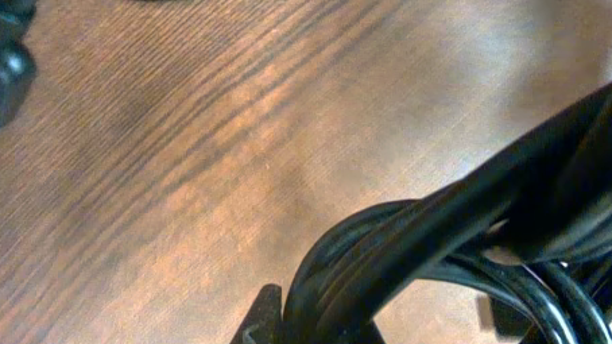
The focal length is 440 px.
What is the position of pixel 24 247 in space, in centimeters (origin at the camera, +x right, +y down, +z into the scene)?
(-13.7, 3.7, 21.7)

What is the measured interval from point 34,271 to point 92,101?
0.289ft

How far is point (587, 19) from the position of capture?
0.244 meters

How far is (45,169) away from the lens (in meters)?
0.214

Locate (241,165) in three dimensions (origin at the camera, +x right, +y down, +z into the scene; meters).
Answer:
(-0.033, -0.004, 0.226)

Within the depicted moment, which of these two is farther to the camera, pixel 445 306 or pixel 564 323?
pixel 445 306

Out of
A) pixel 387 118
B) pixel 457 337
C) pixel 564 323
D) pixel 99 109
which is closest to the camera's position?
pixel 564 323

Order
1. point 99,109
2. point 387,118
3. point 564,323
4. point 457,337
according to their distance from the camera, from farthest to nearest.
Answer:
point 457,337
point 387,118
point 99,109
point 564,323

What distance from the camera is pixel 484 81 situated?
240 millimetres

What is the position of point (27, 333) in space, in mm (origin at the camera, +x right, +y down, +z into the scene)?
(-138, 80, 221)

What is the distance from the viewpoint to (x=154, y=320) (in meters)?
0.229

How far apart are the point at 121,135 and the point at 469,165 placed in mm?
185

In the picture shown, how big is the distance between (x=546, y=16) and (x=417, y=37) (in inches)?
3.11

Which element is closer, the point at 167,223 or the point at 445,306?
the point at 167,223

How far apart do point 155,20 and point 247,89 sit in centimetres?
5.5

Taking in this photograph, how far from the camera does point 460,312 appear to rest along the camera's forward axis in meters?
0.253

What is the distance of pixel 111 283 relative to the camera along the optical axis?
0.736 feet

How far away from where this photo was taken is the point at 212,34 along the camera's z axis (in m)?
0.217

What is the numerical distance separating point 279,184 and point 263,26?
81mm

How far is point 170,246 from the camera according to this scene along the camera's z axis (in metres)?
0.226

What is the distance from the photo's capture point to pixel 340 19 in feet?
0.738

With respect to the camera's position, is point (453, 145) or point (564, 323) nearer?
point (564, 323)

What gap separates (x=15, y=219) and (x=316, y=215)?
147 mm
